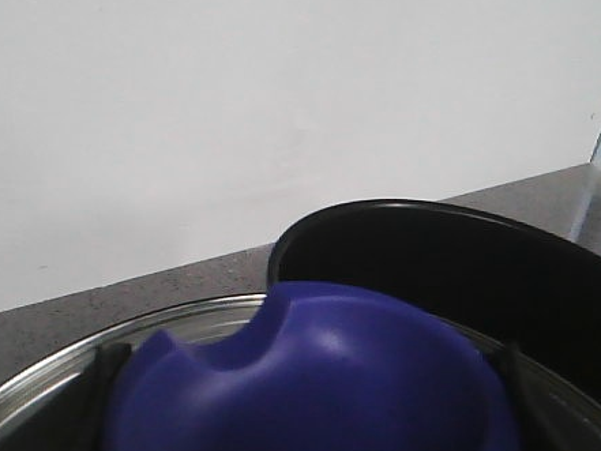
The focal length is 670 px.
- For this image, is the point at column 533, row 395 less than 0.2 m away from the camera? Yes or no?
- yes
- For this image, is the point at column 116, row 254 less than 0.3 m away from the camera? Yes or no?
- no
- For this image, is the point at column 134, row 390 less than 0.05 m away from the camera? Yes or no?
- no
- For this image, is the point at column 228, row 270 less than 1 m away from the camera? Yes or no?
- yes
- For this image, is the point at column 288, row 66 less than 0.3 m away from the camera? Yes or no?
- no
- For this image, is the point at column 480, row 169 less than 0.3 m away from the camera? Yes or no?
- no
